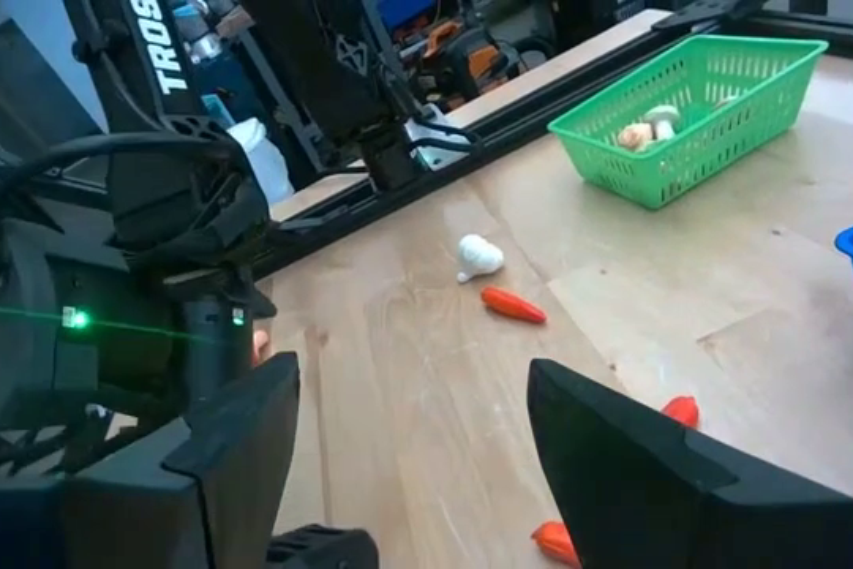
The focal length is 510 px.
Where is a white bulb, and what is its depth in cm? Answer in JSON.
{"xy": [482, 258], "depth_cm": 39.9}
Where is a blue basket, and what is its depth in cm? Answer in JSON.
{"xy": [850, 239], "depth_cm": 22.7}
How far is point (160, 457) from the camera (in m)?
0.06
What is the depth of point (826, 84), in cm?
39.7
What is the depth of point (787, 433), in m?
0.23
